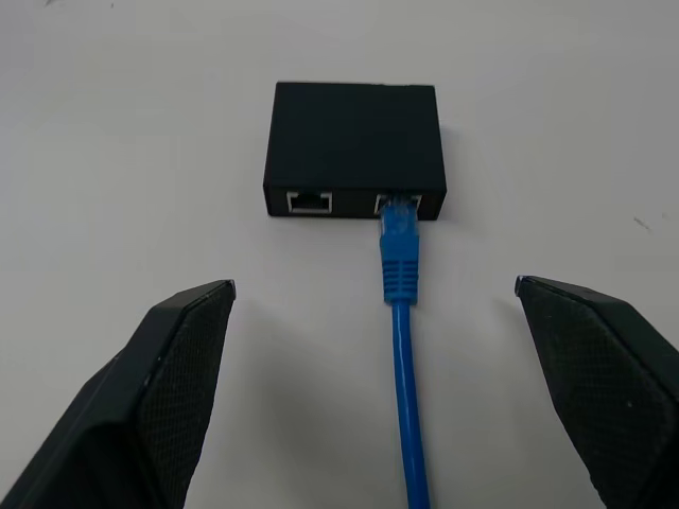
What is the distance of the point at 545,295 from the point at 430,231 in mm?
55

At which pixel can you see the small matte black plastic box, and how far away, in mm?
(354, 147), 133 mm

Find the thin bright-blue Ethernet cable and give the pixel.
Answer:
(400, 275)

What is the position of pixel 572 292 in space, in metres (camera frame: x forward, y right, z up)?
(0.081, 0.047, -0.007)

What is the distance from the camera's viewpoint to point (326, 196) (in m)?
0.130

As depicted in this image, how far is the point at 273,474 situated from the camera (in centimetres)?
10.1

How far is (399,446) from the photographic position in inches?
4.24

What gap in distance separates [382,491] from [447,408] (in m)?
0.027

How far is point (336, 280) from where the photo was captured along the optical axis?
0.130 m

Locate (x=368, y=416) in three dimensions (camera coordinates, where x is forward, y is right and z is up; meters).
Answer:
(0.110, 0.009, -0.043)

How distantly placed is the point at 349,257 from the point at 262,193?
0.128 ft

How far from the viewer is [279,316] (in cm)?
12.4

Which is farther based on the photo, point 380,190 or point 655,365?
point 380,190

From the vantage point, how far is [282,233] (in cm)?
13.9

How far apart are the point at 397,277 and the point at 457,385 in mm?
34

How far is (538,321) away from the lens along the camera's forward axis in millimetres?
92

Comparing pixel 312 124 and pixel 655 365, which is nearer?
pixel 655 365

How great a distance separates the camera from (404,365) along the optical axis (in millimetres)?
112
